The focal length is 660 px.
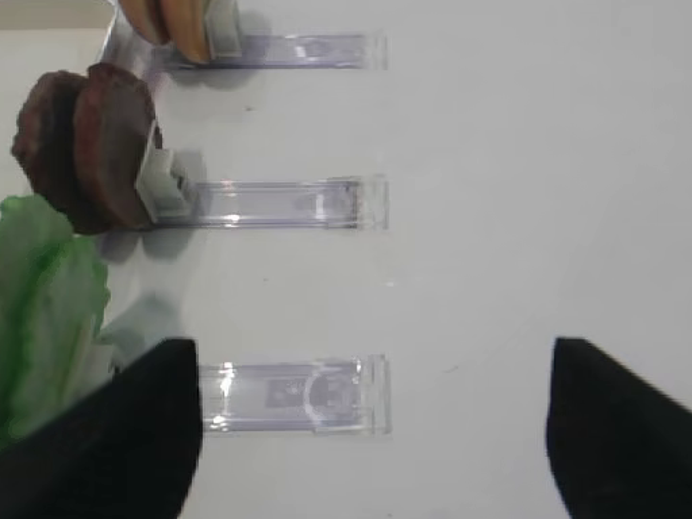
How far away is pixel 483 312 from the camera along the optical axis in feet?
1.178

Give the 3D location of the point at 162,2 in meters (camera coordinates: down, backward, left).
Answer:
(-0.165, -0.428, 0.117)

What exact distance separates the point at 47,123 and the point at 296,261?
0.483 ft

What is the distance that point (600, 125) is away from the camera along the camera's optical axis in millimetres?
436

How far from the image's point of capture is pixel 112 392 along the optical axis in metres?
0.098

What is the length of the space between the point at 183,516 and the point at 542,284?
219 millimetres

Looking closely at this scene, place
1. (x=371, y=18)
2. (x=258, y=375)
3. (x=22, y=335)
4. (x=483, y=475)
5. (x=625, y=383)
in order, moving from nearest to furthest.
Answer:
(x=625, y=383), (x=22, y=335), (x=483, y=475), (x=258, y=375), (x=371, y=18)

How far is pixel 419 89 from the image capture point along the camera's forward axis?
18.32 inches

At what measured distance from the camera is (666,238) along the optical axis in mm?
379

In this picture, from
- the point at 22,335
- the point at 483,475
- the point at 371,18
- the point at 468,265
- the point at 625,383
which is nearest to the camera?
the point at 625,383

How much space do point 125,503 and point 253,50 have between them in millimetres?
451

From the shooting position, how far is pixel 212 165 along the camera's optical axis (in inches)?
17.13

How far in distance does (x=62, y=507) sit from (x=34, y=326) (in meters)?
0.200

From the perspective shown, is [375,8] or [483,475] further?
[375,8]

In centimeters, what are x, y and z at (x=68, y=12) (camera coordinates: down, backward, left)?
(-19.0, -51.7, 21.3)

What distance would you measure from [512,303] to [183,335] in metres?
0.181

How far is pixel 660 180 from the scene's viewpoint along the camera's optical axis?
0.405 m

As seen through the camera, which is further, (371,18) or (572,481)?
(371,18)

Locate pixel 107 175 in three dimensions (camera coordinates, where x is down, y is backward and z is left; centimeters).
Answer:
(-4.3, -34.0, 12.0)

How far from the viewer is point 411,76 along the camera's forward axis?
18.64 inches

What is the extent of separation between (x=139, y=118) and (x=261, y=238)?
96 millimetres

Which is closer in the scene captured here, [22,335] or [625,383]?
[625,383]

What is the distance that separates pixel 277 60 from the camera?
1.611 feet
